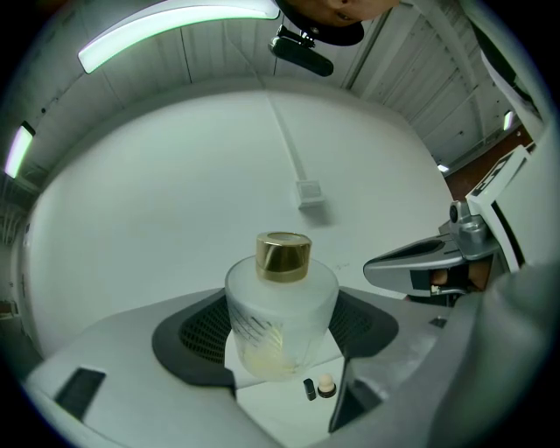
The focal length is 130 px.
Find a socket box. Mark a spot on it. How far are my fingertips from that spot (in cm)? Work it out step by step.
Where the fingertips would meet: at (289, 284), depth ≈ 11.0 cm
Socket box: at (311, 192), depth ≈ 41.6 cm
Forward = object depth - fingertip depth = 41.6 - 11.0 = 30.6 cm
Right of the fingertips ≈ 9.2 cm
Down from the fingertips ≈ -15.2 cm
Distance = sqrt(forward^2 + right^2 + down^2) = sqrt(30.6^2 + 9.2^2 + (-15.2)^2) = 35.4 cm
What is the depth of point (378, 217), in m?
0.501
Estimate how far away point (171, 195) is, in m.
0.384
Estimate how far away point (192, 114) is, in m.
0.512
